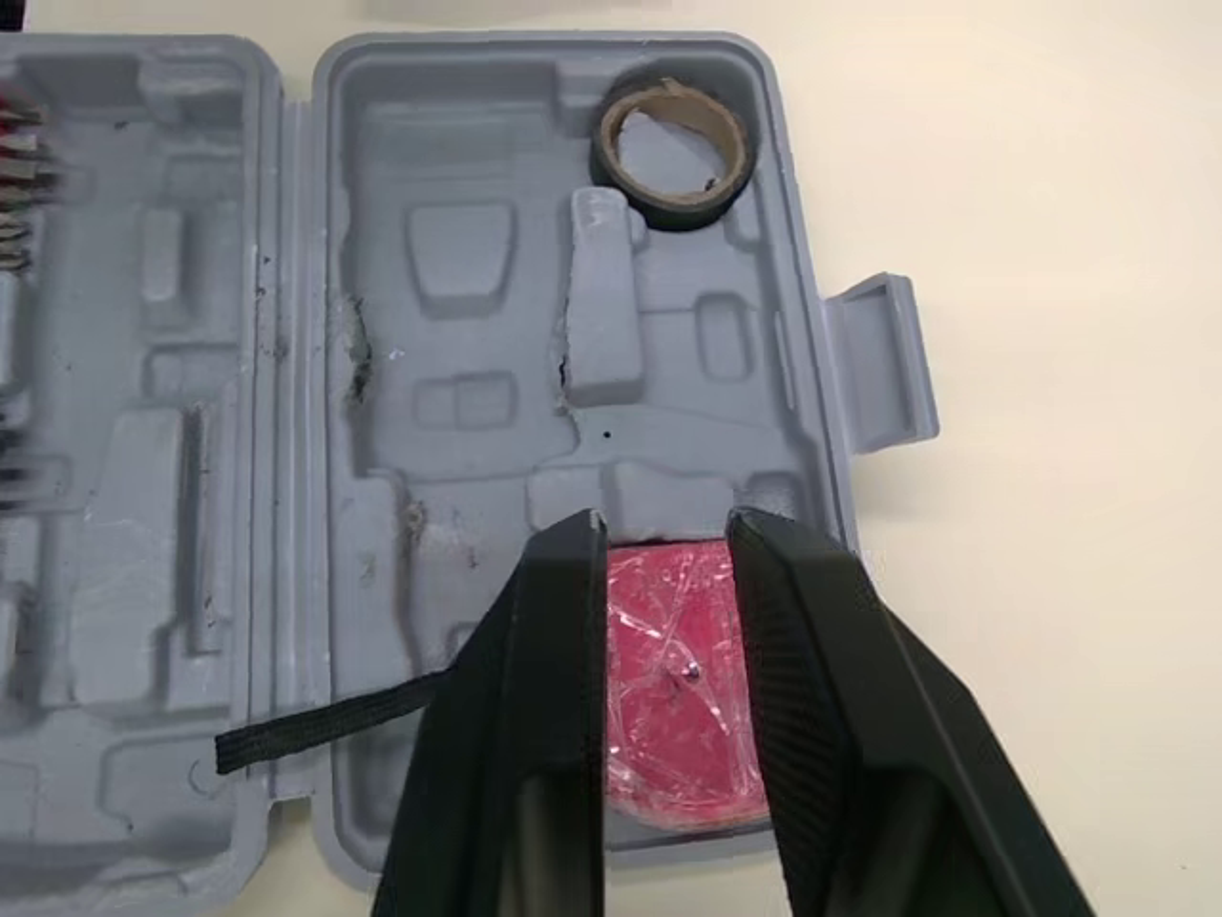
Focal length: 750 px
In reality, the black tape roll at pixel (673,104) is 4.5 centimetres wide.
